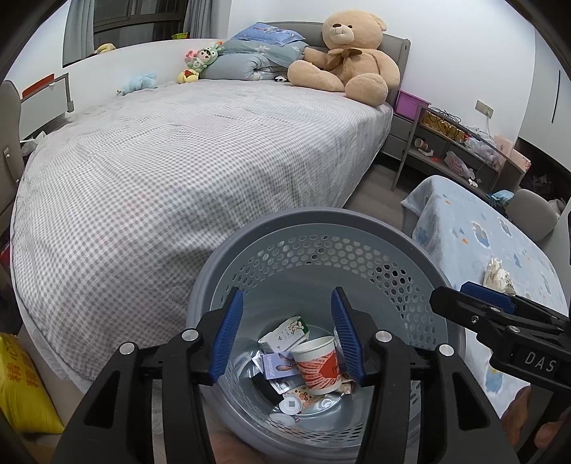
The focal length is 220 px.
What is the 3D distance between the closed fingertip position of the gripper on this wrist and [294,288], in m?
0.203

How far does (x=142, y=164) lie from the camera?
0.685ft

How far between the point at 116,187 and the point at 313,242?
0.804 ft

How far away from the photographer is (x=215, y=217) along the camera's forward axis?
231mm

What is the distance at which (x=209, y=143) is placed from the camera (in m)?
0.258

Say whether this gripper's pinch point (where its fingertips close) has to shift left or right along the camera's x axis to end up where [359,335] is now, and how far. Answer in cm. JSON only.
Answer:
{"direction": "right", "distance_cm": 2.9}

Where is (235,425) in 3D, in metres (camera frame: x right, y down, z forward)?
(-0.033, 0.116, 0.101)

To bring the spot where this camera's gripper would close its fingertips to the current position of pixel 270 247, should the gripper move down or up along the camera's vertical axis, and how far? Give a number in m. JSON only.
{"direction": "up", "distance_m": 0.031}

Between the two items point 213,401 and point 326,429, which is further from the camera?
point 326,429

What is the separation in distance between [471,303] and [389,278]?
180mm

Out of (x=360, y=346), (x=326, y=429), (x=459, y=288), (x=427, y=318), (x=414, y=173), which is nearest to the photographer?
(x=360, y=346)

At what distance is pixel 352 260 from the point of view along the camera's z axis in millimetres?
294

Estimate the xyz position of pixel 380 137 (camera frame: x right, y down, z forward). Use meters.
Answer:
(0.529, -0.601, 1.058)

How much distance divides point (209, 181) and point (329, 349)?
0.277m

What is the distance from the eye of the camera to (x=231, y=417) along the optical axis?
0.104m

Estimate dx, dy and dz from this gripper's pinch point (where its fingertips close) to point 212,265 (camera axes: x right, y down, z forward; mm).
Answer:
(-66, -16, 57)

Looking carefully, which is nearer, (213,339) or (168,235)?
(213,339)

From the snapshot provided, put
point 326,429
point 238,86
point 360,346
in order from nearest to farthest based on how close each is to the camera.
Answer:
point 360,346, point 326,429, point 238,86

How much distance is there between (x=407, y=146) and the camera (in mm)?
1080

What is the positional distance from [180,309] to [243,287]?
8.0 centimetres

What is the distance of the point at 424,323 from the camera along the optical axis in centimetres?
21.2

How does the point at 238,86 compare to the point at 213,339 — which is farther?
the point at 238,86

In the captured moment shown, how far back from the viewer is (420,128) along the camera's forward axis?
1.189 m

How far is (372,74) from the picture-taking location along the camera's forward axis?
772 millimetres

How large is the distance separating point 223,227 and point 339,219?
138 mm

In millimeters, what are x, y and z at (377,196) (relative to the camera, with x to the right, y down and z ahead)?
(521, -271, 1178)

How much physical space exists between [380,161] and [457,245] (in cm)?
147.6
